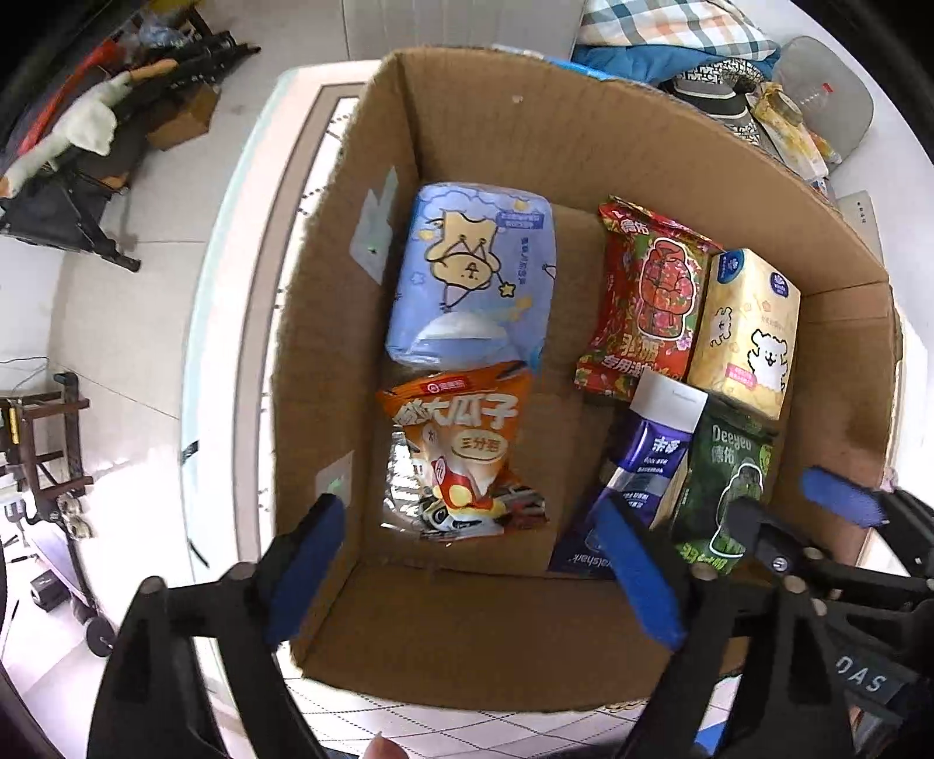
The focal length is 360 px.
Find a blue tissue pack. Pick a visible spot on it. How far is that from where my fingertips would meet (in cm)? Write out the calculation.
Where the fingertips would meet: pixel (468, 490), depth ≈ 13.1 cm
Blue tissue pack: pixel (478, 262), depth ≈ 16.1 cm
Forward = object depth − fingertip depth = 16.1 − 13.1 = 3.0 cm
Right of the fingertips ≈ 0.4 cm
Down from the fingertips ≈ -9.8 cm
Distance = √(forward² + right² + down²) = √(3.0² + 0.4² + (-9.8)²) = 10.3 cm
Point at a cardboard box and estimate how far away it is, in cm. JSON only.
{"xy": [462, 626], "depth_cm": 15.5}
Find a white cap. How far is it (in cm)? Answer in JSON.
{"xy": [666, 401], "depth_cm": 17.0}
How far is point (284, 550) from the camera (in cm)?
7.7
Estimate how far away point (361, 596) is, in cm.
16.3
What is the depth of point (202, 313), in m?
0.195
